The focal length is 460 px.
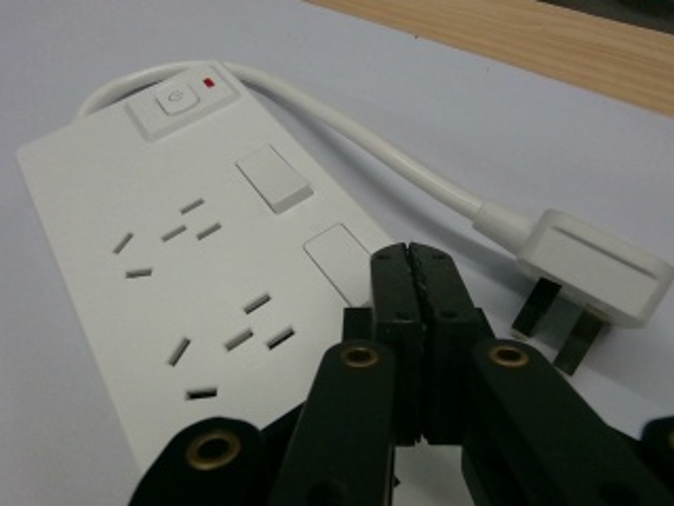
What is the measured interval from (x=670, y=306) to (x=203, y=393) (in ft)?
0.457

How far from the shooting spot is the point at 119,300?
5.26 inches

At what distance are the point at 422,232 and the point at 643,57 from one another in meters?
0.181

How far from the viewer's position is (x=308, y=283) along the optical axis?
0.127 meters

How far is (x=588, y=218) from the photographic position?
157 millimetres

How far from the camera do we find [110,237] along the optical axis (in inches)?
5.79

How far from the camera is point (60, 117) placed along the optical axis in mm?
228

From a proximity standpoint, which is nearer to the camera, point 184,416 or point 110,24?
point 184,416

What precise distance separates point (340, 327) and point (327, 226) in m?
0.033

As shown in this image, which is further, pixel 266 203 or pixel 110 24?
pixel 110 24

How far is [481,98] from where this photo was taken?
7.82 inches

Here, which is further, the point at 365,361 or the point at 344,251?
the point at 344,251

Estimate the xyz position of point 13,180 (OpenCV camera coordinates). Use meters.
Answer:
(-0.139, -0.031, 0.206)

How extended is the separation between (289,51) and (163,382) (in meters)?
0.180

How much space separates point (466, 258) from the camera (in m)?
0.155

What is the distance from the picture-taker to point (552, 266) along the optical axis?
0.374 ft

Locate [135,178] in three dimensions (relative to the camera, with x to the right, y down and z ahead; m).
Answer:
(-0.068, -0.025, 0.160)

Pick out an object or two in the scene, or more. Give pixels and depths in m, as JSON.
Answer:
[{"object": "plug", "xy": [599, 277], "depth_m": 0.109}, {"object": "flat rocker switch", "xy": [340, 258], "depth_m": 0.130}, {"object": "sockets", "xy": [230, 340], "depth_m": 0.121}]
